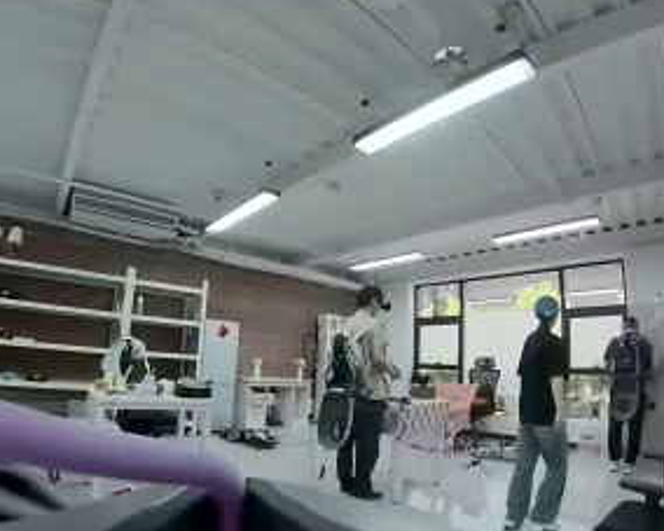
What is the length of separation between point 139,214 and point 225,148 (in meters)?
1.50

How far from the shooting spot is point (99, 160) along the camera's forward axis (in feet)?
10.02

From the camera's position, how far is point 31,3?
133.7cm

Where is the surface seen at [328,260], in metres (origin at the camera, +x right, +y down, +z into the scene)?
(-0.049, -0.075, 5.652)

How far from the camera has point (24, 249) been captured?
3.19 m

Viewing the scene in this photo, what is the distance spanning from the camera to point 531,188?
12.813 feet

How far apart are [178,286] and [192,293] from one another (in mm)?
250

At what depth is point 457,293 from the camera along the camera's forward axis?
5890 millimetres

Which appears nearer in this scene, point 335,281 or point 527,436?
point 527,436

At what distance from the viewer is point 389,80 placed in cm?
246.3

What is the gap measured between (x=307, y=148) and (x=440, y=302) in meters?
3.73

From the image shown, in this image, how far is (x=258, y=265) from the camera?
17.061 ft

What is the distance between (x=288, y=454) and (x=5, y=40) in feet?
15.34

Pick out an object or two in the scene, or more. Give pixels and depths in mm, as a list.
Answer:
- bent straw (97,452): 68 mm

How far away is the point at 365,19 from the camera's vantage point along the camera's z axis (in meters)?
1.95

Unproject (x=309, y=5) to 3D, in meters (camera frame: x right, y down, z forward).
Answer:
(-0.050, -1.472, 1.833)

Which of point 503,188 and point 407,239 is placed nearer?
point 503,188

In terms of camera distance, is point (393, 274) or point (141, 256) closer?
point (141, 256)
